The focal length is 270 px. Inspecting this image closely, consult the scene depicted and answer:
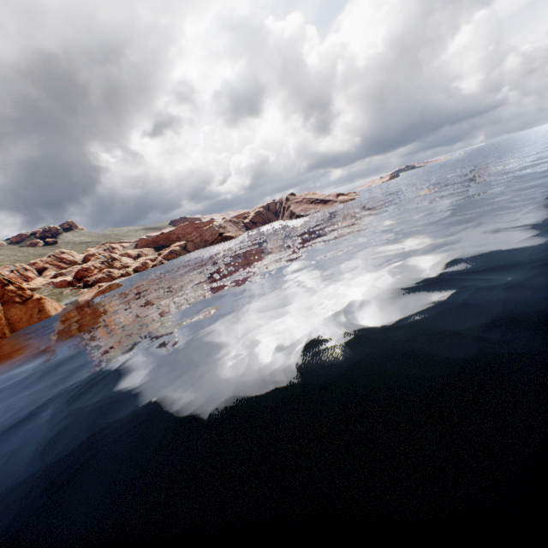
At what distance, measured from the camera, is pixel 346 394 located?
38.4 ft

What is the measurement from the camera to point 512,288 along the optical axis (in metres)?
15.6

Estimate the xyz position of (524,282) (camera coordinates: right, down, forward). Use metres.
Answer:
(14.37, 0.52, 15.72)

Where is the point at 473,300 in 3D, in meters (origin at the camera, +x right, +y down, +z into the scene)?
(11.38, 1.49, 15.60)

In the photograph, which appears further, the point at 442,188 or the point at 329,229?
the point at 442,188

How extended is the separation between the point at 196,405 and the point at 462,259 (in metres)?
21.6

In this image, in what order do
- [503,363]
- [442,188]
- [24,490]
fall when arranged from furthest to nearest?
[442,188]
[24,490]
[503,363]

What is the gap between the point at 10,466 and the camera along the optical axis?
45.8 feet

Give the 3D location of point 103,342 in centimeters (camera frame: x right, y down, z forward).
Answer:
(-1855, 739, 2975)

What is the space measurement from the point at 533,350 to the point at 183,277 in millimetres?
52197

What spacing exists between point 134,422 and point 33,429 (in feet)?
25.9

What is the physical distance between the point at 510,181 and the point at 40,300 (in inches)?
3706

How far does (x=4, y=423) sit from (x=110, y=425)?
10.4m

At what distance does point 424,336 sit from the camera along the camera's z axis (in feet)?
45.4

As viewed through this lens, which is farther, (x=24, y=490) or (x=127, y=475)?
(x=24, y=490)

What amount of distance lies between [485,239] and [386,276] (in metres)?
10.1

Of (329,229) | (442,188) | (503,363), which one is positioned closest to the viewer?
(503,363)

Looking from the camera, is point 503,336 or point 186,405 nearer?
point 503,336

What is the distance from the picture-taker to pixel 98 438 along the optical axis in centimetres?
1393

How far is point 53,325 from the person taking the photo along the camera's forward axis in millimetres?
48062

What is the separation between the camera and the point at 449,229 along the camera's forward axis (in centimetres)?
3070

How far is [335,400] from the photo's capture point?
11.6 meters

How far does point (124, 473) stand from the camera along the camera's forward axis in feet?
37.0
